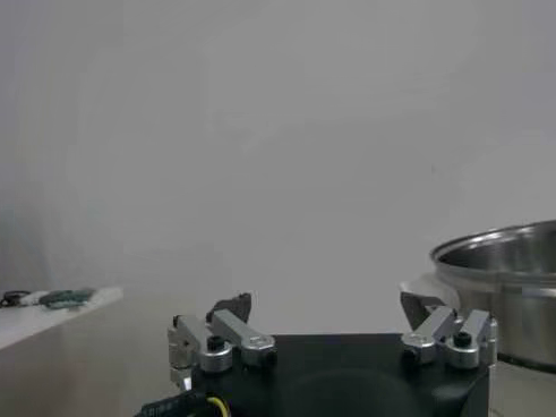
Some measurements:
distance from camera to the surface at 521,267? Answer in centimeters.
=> Approx. 46.3 centimeters.
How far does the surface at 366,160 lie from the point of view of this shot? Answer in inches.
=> Approx. 26.5 inches.
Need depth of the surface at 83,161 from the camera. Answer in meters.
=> Approx. 0.779 meters.
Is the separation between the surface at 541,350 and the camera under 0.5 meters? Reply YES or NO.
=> YES.
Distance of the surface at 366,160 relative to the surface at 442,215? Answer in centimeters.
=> Approx. 17.0 centimeters.
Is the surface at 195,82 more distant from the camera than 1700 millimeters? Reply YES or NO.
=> NO.
